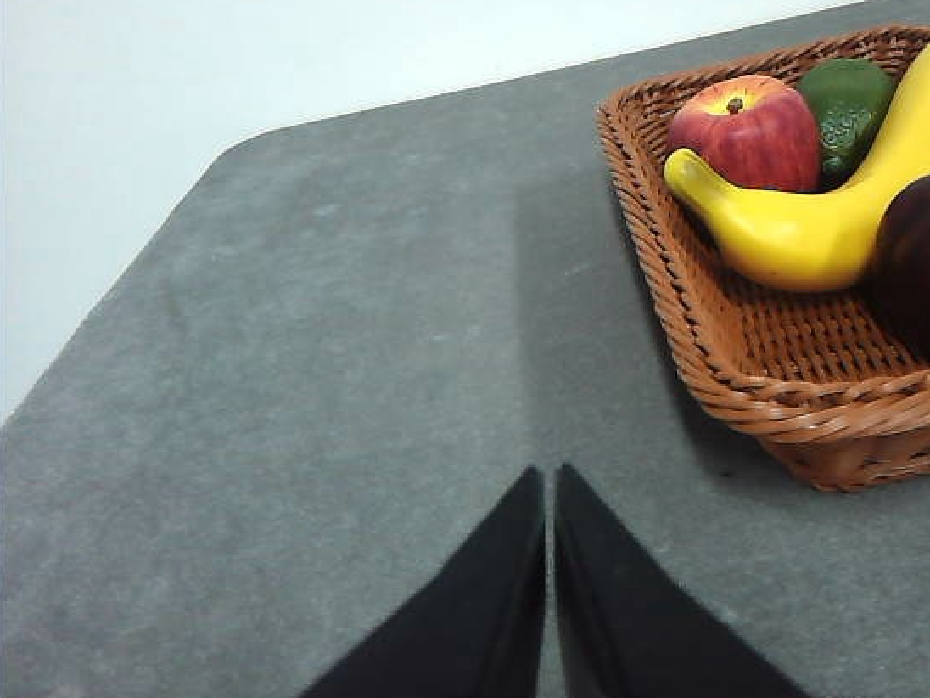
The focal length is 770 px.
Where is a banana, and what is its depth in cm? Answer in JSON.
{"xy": [793, 242], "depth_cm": 29.5}
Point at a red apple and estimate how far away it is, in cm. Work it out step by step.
Position in the image: (750, 124)
Endpoints: (670, 124), (819, 136)
Apparent size = √((819 - 670)² + (136 - 124)²) = 149 px
True size ≈ 6.6 cm
Depth = focal length × true size / apparent size = 770 × 6.6 / 149 = 34.1 cm
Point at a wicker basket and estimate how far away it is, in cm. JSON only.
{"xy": [845, 422], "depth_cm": 20.5}
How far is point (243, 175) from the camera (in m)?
0.644
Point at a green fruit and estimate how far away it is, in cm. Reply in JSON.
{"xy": [845, 90], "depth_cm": 37.4}
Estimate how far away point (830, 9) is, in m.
0.699
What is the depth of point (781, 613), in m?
0.225
